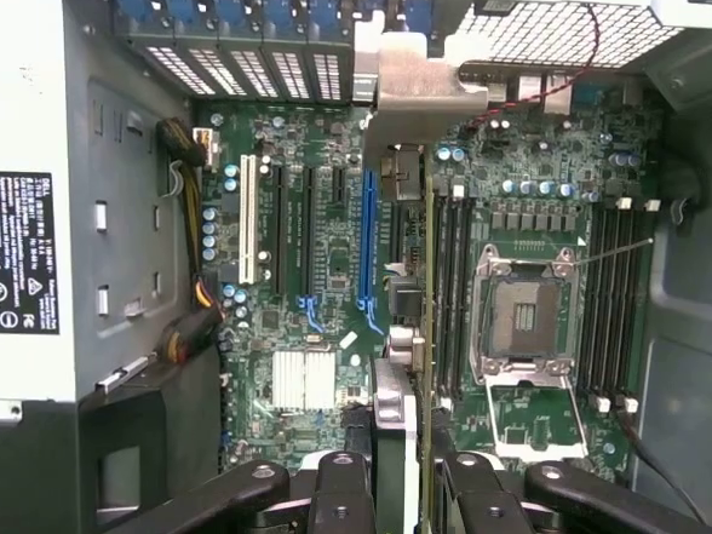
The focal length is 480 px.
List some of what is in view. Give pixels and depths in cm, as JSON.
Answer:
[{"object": "green motherboard", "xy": [319, 154], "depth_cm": 33.1}, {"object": "thin dark gpu card", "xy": [400, 395], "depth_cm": 13.3}]

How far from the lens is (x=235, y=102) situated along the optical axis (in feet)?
1.07

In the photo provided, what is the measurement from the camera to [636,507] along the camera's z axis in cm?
8.5

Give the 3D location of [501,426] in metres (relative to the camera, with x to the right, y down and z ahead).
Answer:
(0.108, 0.119, 0.347)

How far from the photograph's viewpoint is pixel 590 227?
0.34 metres

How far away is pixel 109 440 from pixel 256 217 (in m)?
0.17

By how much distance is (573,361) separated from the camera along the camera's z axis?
341mm

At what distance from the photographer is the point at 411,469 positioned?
4.78 inches

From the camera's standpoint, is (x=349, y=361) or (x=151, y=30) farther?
(x=349, y=361)

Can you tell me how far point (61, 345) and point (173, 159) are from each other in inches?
5.34

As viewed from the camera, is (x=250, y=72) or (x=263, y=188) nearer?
(x=250, y=72)

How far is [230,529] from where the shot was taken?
90 millimetres

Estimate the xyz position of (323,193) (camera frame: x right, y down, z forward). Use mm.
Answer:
(-22, -51, 332)

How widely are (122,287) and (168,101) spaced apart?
0.12 m

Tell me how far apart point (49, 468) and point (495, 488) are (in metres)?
0.19

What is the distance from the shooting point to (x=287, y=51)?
23.3 centimetres

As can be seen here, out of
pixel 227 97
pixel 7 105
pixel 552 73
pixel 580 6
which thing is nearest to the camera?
pixel 7 105

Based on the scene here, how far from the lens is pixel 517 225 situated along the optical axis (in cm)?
33.4
